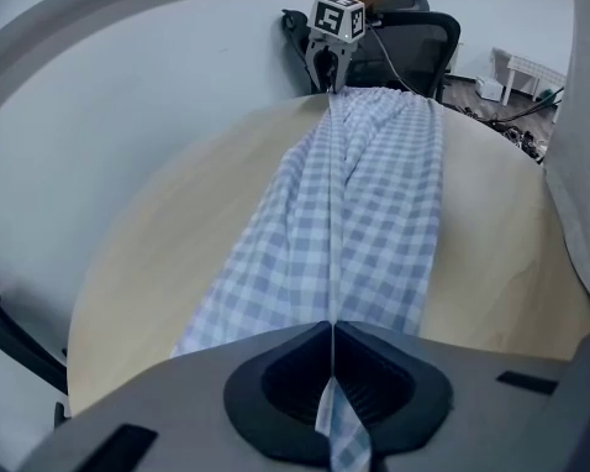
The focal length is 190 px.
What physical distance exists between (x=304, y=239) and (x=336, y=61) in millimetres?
396

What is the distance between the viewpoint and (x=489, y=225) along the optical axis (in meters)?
0.127

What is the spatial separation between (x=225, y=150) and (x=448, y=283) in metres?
0.457

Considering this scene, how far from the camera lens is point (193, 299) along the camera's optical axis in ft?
0.646

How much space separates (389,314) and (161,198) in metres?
0.466

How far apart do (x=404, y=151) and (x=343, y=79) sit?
0.833 feet

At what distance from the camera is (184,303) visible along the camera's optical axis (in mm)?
198

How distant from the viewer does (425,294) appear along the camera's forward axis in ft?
0.382

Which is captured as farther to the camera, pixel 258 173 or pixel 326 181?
pixel 258 173

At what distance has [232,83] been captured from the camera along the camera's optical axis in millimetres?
868

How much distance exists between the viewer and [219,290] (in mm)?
182

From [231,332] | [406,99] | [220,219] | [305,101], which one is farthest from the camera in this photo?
[305,101]

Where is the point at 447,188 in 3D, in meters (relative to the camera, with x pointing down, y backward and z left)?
(-0.054, -0.164, -0.170)

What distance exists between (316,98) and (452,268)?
512 mm

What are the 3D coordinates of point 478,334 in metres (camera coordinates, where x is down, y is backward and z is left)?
(0.079, -0.092, -0.136)

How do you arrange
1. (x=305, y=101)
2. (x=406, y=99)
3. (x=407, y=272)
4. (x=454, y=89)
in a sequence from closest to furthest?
(x=407, y=272), (x=406, y=99), (x=305, y=101), (x=454, y=89)

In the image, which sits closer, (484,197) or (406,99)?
(484,197)

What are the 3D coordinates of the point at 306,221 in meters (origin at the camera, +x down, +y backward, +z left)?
(-0.014, -0.183, -0.011)

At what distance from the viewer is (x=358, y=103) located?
303mm

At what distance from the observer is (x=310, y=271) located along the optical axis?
0.515ft

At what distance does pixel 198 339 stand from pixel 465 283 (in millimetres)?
249

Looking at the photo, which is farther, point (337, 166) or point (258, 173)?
point (258, 173)

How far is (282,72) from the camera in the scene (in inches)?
42.84
